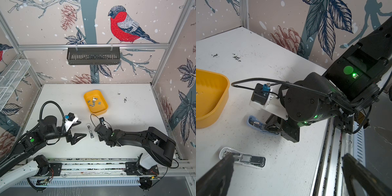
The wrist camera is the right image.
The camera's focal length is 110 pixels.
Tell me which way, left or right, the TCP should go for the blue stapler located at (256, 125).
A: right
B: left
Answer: B: left
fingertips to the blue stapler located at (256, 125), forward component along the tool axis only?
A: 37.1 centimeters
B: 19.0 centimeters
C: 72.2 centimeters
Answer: B: 19.0 centimeters
